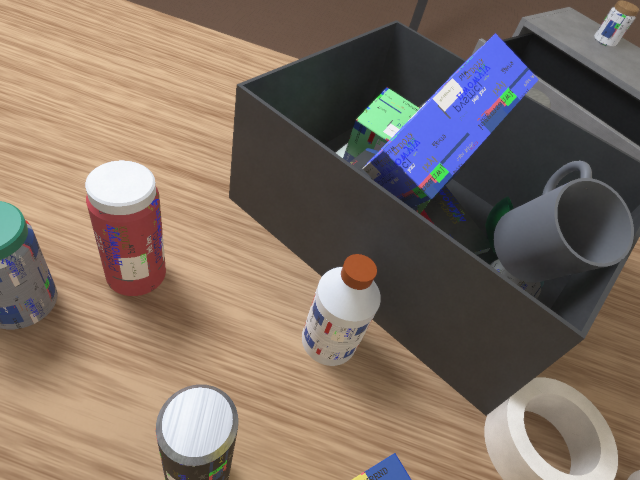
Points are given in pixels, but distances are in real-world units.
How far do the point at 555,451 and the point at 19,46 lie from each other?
0.92m

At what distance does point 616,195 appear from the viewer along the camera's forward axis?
456 mm

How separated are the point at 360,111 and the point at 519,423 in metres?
0.50

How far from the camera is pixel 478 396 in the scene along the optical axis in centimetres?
49.2

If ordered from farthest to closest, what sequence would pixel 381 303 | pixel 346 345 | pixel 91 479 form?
pixel 381 303
pixel 346 345
pixel 91 479

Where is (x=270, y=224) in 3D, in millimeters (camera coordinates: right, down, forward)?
(-61, -19, 592)

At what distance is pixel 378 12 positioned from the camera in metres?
2.54

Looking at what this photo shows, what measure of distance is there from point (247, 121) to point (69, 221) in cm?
24.1

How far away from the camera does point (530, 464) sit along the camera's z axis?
0.43m

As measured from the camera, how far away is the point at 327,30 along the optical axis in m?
2.30

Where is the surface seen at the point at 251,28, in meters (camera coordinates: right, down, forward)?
(-0.312, -0.962, 2.170)

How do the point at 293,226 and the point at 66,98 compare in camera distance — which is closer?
the point at 293,226

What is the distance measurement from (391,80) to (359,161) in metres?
0.23

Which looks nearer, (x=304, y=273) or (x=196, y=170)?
(x=304, y=273)

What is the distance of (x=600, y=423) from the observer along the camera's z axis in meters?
0.47

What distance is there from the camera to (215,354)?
19.12 inches

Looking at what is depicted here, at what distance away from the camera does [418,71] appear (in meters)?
0.69
